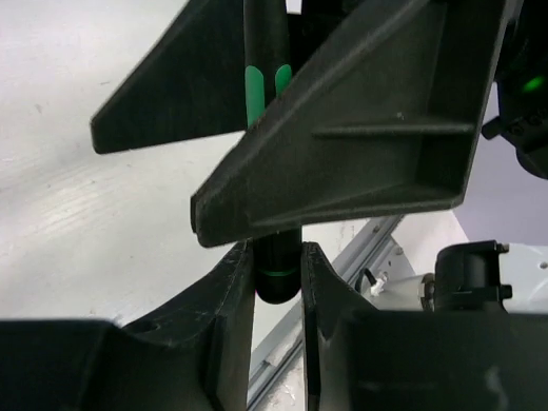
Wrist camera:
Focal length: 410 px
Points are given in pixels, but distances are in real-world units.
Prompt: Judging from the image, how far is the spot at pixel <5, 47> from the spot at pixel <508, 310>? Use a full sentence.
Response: The distance from the spot at pixel <5, 47> to the spot at pixel <508, 310> is 460 millimetres.

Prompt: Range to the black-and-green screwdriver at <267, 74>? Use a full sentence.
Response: In this image, the depth of the black-and-green screwdriver at <267, 74> is roughly 115 millimetres.

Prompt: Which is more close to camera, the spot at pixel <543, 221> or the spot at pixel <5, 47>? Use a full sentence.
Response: Between the spot at pixel <543, 221> and the spot at pixel <5, 47>, the lens is nearest to the spot at pixel <5, 47>.

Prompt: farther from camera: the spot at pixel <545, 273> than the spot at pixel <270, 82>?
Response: yes

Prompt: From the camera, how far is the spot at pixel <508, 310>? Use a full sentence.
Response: The spot at pixel <508, 310> lies at roughly 351 millimetres from the camera.

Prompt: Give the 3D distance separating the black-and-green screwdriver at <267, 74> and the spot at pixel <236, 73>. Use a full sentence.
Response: In the real scene, the black-and-green screwdriver at <267, 74> and the spot at pixel <236, 73> are separated by 54 millimetres, point to point.

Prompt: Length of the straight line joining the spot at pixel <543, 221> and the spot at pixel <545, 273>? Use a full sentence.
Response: The segment joining the spot at pixel <543, 221> and the spot at pixel <545, 273> has a length of 332 millimetres.

